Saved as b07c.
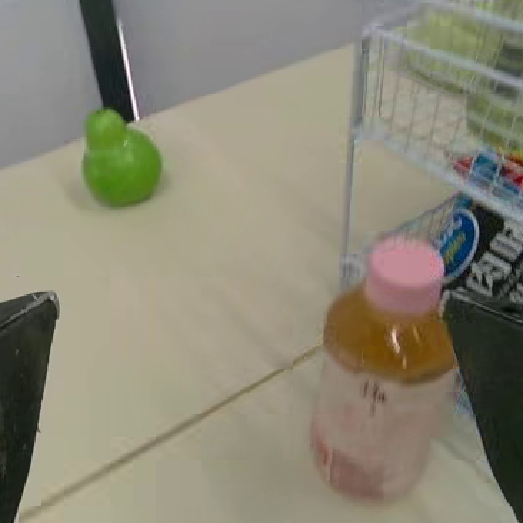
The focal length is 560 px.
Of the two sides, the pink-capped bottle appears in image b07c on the right.
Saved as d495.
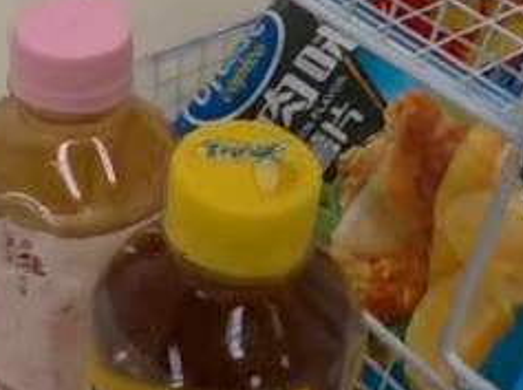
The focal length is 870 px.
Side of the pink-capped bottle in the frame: left.
